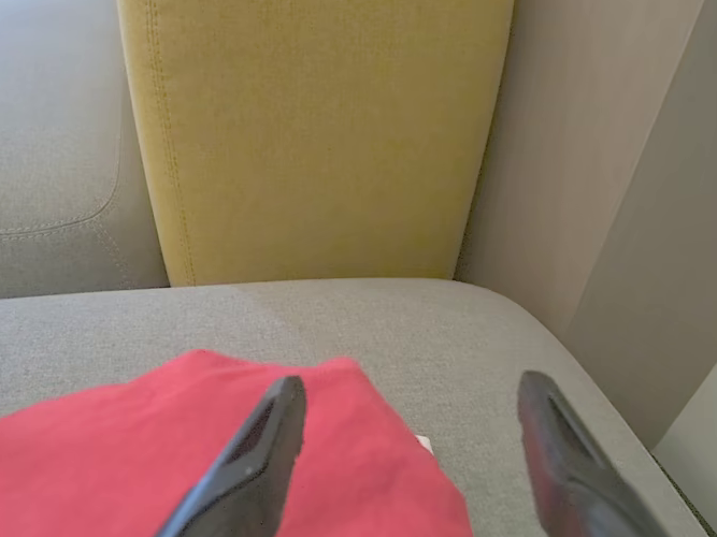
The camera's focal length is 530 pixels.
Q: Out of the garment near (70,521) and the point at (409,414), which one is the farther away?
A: The point at (409,414).
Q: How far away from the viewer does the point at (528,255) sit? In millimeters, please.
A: 487 millimeters.
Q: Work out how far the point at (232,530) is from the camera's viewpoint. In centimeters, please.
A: 7.3 centimeters.
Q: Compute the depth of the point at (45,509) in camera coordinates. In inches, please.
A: 6.3 inches.
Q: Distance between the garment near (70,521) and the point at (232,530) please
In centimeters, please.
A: 11.3 centimeters.
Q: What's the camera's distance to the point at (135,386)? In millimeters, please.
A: 195 millimeters.
